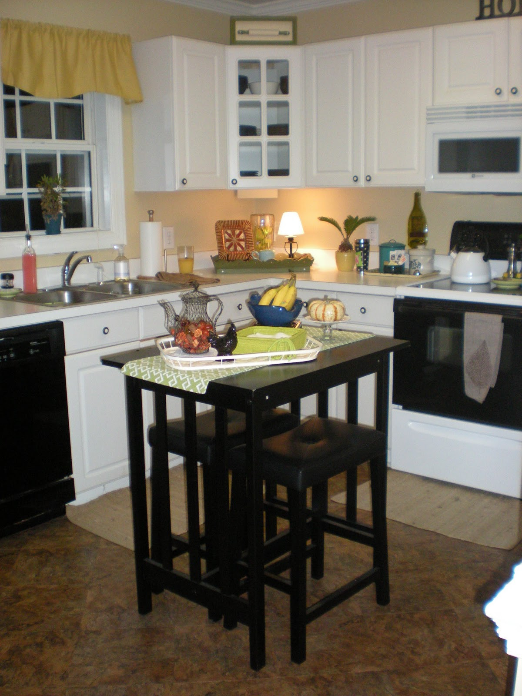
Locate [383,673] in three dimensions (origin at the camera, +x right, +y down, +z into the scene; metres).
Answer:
(0.35, 0.92, 2.09)

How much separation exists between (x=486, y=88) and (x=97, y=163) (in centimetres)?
196

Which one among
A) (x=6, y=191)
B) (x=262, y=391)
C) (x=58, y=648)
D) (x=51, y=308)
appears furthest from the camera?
(x=6, y=191)

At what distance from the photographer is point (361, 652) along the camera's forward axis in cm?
218

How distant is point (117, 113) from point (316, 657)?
9.27 feet

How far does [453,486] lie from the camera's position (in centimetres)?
337

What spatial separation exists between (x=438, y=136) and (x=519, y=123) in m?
0.38

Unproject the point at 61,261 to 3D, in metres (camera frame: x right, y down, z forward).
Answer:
(-0.99, -0.43, 3.65)

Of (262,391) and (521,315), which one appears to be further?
(521,315)

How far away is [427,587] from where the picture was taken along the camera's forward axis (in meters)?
2.52

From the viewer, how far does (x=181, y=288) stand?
3498 millimetres

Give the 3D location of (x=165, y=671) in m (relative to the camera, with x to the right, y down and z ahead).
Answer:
(-0.27, 0.92, 2.10)

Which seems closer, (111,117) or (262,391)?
(262,391)

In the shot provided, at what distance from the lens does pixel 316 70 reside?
3865 mm

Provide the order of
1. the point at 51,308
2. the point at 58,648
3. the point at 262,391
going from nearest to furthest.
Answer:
1. the point at 262,391
2. the point at 58,648
3. the point at 51,308

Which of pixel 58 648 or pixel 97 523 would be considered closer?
pixel 58 648

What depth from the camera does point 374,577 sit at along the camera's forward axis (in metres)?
2.34

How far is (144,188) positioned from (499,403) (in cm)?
211

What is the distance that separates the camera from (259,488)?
1.95 metres

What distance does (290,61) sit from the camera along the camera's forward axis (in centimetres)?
390

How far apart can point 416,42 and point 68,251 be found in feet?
6.48

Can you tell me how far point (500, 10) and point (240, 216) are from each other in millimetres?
1884

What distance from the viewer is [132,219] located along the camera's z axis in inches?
157
